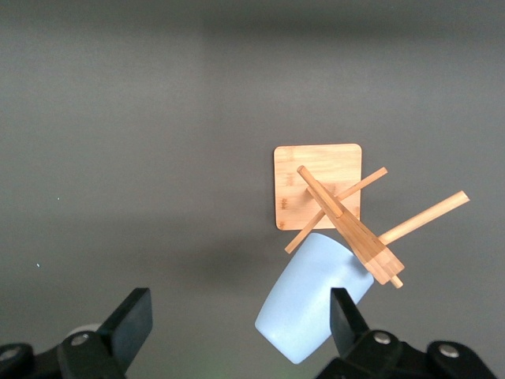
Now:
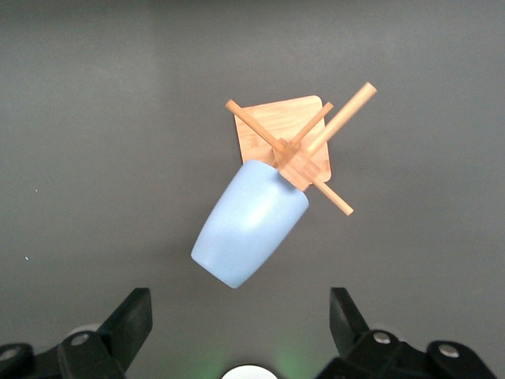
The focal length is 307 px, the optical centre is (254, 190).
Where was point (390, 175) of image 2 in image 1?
hidden
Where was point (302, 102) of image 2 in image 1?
[343, 148]
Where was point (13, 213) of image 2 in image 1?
[31, 218]
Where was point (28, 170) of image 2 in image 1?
[53, 177]
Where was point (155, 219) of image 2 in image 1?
[178, 242]
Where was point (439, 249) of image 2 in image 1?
[452, 305]
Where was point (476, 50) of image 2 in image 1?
out of view
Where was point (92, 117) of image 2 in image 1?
[128, 133]
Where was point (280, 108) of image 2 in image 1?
[320, 151]
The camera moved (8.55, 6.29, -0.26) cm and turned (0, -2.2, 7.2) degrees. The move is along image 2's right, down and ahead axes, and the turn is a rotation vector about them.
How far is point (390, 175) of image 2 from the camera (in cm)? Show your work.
In image 1: hidden, so can't triangulate
Depth: about 58.7 cm
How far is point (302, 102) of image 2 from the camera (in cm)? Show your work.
In image 1: (343, 148)
Lens distortion: small
Corrected for the turn = (343, 148) rotated by (0, 2.2, -7.2) degrees = (350, 136)
Disparity in x = 350 - 302 = 48 px
Pixels from centre = 350 - 254 = 96 px
Depth = (focal length * move right - pixels from centre * move ahead) / disparity = (307 * 8.55 - 96 * (-0.26)) / 48 = (2624.85 - (-24.96)) / 48 = 2649.81 / 48 = 55.2 cm
